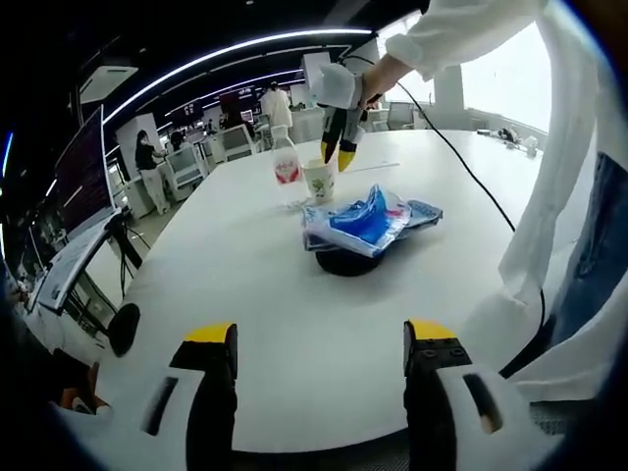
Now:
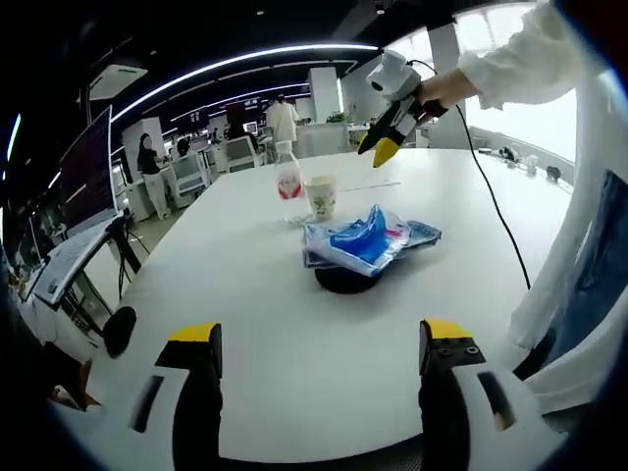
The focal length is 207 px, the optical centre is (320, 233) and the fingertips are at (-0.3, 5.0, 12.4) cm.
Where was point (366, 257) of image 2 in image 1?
[368, 238]
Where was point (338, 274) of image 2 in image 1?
[339, 256]
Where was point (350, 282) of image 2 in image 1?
[352, 263]
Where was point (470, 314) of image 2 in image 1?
[473, 296]
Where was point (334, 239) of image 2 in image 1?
[333, 221]
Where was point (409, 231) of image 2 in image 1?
[410, 210]
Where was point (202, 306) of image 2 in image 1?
[205, 298]
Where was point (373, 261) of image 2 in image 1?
[374, 241]
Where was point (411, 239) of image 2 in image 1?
[412, 219]
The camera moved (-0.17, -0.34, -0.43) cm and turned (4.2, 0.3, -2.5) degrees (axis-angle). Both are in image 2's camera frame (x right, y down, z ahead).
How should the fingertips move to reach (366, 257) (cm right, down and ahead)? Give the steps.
In image 1: (368, 238)
Lens distortion: small
With the camera's turn undone = (368, 238) rotated by (-4.2, -0.3, 2.5) degrees = (366, 255)
Disparity in y = 255 - 257 = -2 px, too small to triangulate
Estimated depth: about 24.2 cm
Right of the camera: about 5.5 cm
Down from the camera: about 2.9 cm
Offset = (right, down, depth) - fingertips = (5.5, 2.9, 24.2) - (-0.3, 5.0, 12.4) = (5.8, -2.1, 11.8) cm
Between the fingers? no
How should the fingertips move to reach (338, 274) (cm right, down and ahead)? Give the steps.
In image 1: (339, 256)
Lens distortion: small
With the camera's turn undone = (339, 256) rotated by (-4.2, -0.3, 2.5) degrees = (337, 272)
Disparity in y = 272 - 274 = -2 px, too small to triangulate
Estimated depth: about 28.9 cm
Right of the camera = (x - centre x) * depth / focal length = (338 - 320) * 28.9 / 207 = 2.5 cm
Down from the camera = (y - centre y) * depth / focal length = (274 - 233) * 28.9 / 207 = 5.7 cm
Offset = (right, down, depth) - fingertips = (2.5, 5.7, 28.9) - (-0.3, 5.0, 12.4) = (2.8, 0.7, 16.5) cm
Between the fingers? no
